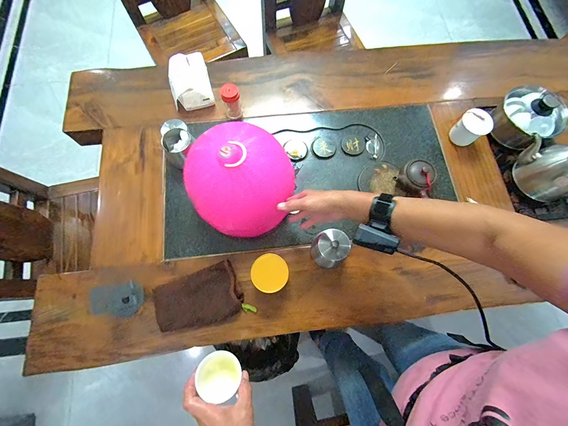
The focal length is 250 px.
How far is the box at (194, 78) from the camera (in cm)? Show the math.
Edges: (181, 53), (196, 110)
Real span ≈ 17.1 cm
Span in pixels = √((196 − 181)² + (110 − 53)²) = 59 px
Distance = focal length × real span / span in pixels = 250 × 17.1 / 59 = 72.5 cm
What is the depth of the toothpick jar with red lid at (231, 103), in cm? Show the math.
Edges: (227, 83), (236, 119)
Real span ≈ 10.8 cm
Span in pixels = √((236 − 227)² + (119 − 83)²) = 37 px
Distance = focal length × real span / span in pixels = 250 × 10.8 / 37 = 73.0 cm
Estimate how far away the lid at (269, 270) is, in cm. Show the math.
Edges: (269, 252), (269, 293)
Real span ≈ 9.1 cm
Span in pixels = 293 − 252 = 41 px
Distance = focal length × real span / span in pixels = 250 × 9.1 / 41 = 55.5 cm
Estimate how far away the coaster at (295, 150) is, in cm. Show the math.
Edges: (283, 148), (307, 149)
Real span ≈ 7.0 cm
Span in pixels = √((307 − 283)² + (149 − 148)²) = 24 px
Distance = focal length × real span / span in pixels = 250 × 7.0 / 24 = 72.9 cm
